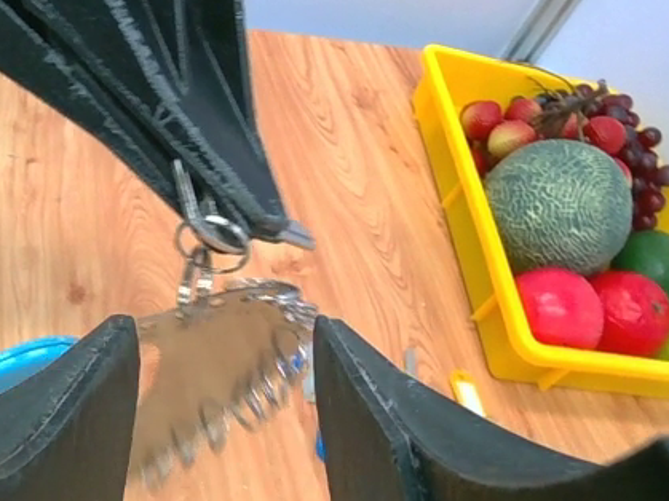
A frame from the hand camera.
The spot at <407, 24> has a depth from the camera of 87.1 centimetres.
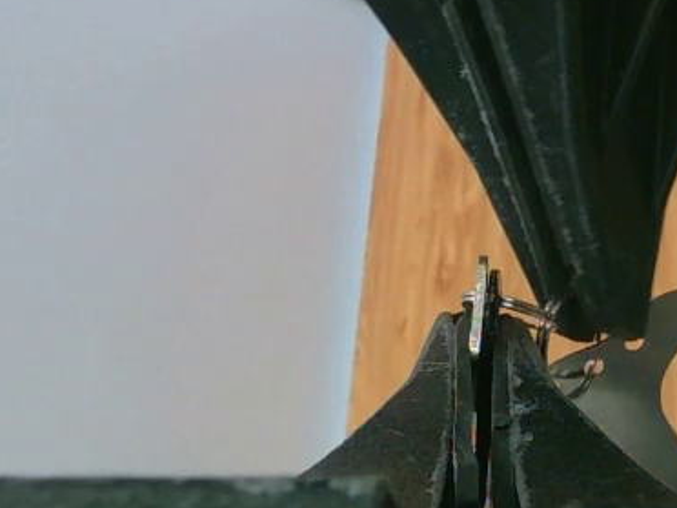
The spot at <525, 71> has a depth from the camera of 12.4 centimetres.
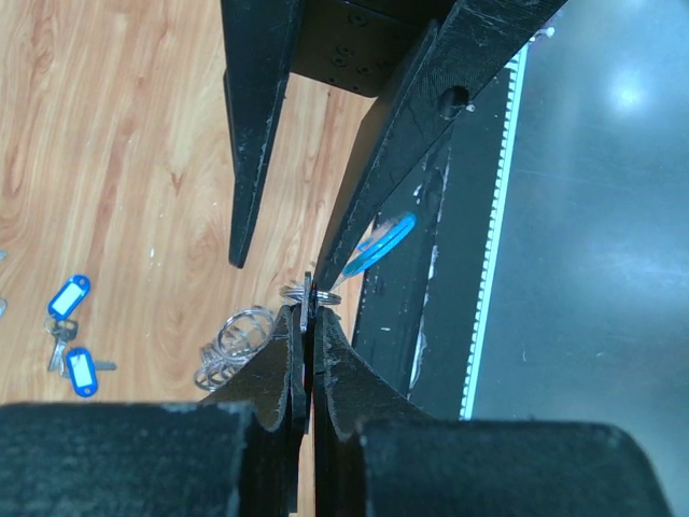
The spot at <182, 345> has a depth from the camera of 44.5 centimetres.
